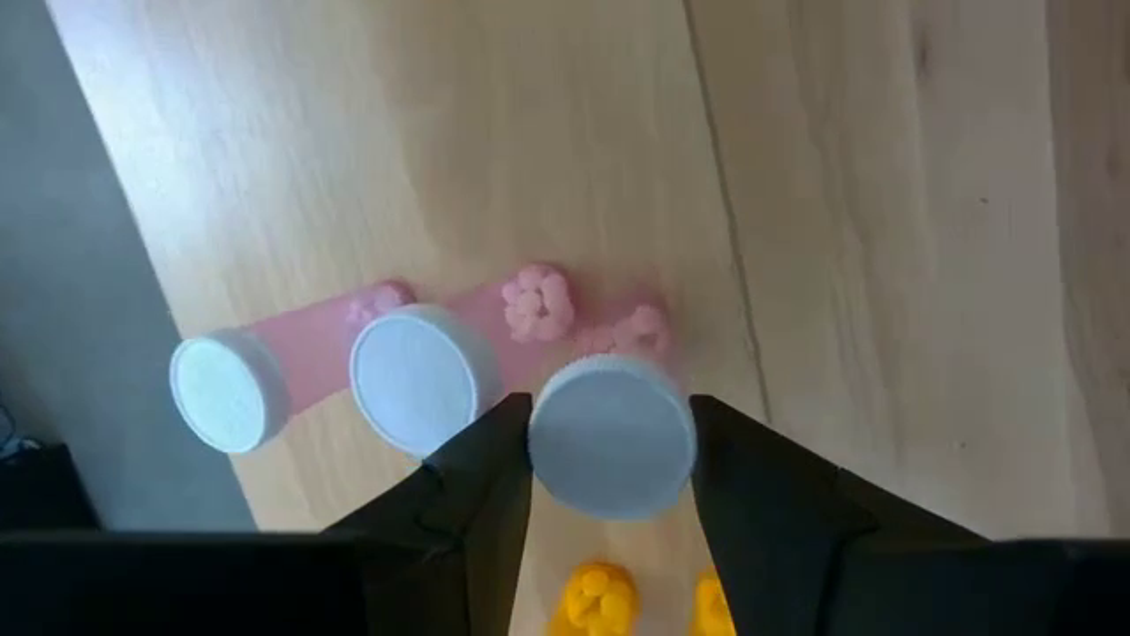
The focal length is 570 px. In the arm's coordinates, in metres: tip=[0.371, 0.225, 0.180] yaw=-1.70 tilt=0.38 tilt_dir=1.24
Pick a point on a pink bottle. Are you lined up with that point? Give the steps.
Pink bottle: pixel (611, 430)
Going straight down, the gripper lands at: (621, 422)
Gap right in the image: about 0.004 m
Gap up in the image: about 0.008 m
Image right, in the arm's axes = (cos(yaw), sin(yaw)) = (cos(-1.70), sin(-1.70)) = (-0.129, -0.992)
Image up, in the arm's axes = (-sin(yaw), cos(yaw)) = (0.992, -0.129)
Move = gap right * image right + gap up * image up = 0.004 * (-0.129, -0.992) + 0.008 * (0.992, -0.129) = (0.007, -0.005) m
New position = tip + move = (0.371, 0.225) + (0.007, -0.005) = (0.378, 0.220) m
Distance to move = sqrt(0.007^2 + (-0.005)^2) = 0.009 m
Lined up (within 0.02 m)? 0.009 < 0.02, so yes
